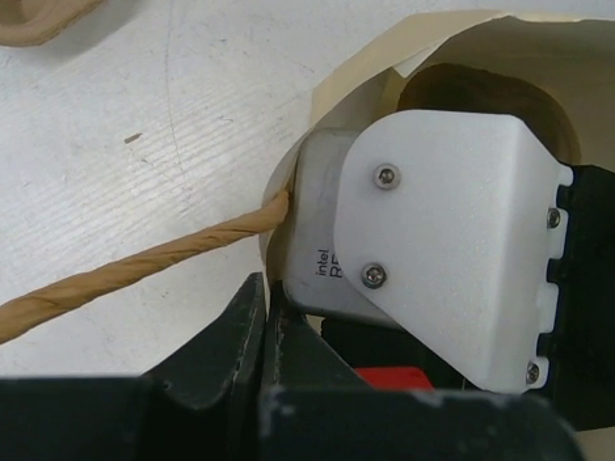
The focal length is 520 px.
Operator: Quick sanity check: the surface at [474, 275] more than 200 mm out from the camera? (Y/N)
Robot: N.
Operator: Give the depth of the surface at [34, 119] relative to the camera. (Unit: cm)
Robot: 33.2 cm.
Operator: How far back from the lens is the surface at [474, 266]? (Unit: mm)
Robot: 98 mm.
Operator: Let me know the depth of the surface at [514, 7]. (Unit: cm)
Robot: 38.0 cm.
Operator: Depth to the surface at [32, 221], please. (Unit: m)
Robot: 0.337 m.
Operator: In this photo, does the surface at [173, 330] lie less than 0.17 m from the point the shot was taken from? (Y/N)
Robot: N.
